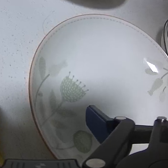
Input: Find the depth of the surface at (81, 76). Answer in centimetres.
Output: 20.1 centimetres
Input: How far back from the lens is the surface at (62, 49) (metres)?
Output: 0.188 metres
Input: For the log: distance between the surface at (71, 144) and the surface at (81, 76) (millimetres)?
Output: 73 millimetres
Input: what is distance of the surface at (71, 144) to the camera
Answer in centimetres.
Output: 16.5 centimetres
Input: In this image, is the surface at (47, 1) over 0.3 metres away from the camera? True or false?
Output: false
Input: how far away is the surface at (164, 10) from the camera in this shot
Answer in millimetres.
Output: 347 millimetres
